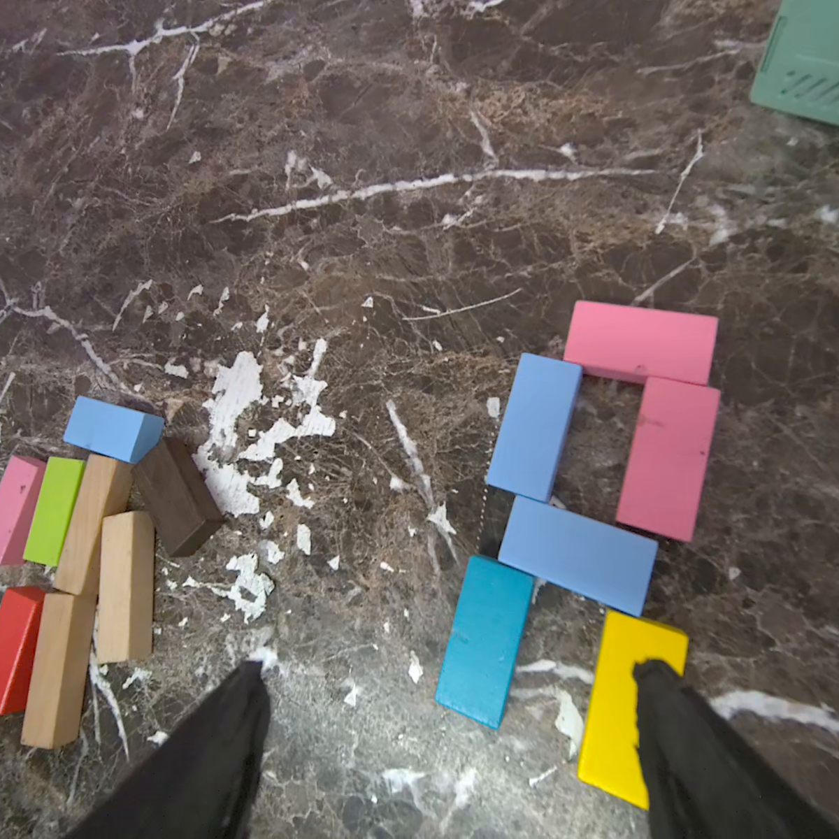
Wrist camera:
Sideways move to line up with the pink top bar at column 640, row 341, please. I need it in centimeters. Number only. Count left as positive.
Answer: -8.4
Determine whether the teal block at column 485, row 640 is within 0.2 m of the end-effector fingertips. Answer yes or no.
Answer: Yes
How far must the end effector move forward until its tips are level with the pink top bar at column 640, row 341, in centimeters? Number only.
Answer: 13.9
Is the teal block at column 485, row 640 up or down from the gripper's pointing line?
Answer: down
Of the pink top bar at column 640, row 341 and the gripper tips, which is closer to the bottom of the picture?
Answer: The gripper tips
